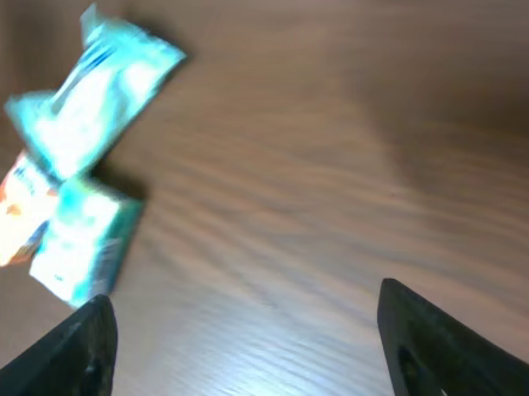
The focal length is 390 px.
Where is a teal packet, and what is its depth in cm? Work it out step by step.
Position in the image: (93, 223)
Endpoints: (47, 230), (123, 259)
Apparent span = √((123 - 47)² + (259 - 230)²) = 81 px
True span ≈ 5.3 cm
Distance = focal length · true span / apparent span = 390 · 5.3 / 81 = 25.5 cm
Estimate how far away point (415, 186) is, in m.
0.20
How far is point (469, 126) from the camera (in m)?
0.19
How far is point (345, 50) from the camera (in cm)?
22.2
